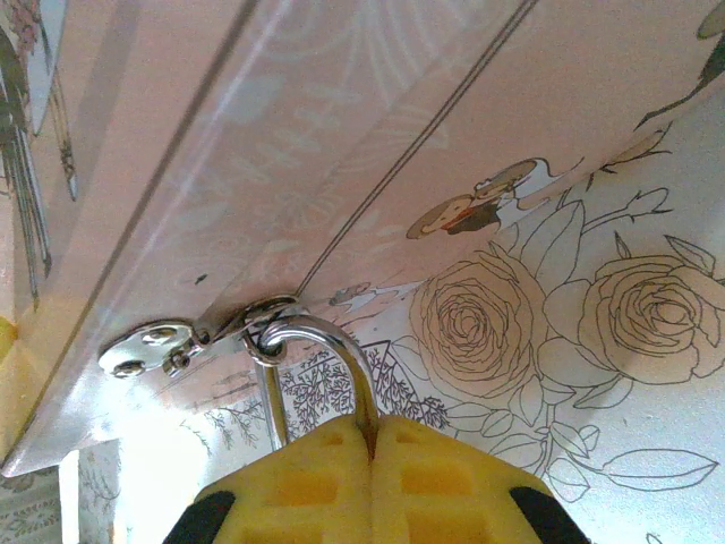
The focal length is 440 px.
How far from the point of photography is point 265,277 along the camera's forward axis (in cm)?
7.7

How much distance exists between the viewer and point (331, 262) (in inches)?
3.31

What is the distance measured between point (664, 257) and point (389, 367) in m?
0.08

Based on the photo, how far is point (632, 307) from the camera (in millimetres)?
90

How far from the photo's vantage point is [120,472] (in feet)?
1.07

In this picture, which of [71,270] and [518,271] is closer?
[71,270]

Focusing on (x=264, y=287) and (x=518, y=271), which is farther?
(x=518, y=271)

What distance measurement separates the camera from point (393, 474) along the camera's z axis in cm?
6.7

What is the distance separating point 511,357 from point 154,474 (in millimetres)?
263

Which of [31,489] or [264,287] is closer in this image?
[264,287]

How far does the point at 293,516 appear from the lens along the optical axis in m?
0.06

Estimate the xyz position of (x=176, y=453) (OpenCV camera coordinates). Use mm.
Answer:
(-109, 105, 253)

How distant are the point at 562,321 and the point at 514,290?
1.3cm

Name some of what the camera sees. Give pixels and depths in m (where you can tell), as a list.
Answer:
- hasp [153, 346]: 0.079 m
- tin [340, 136]
- padlock [338, 340]: 0.088 m

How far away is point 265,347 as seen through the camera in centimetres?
9.4

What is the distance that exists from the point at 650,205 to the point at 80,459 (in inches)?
19.39

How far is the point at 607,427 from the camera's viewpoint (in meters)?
0.09

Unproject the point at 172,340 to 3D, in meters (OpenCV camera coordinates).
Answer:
(-0.035, 0.013, 0.080)
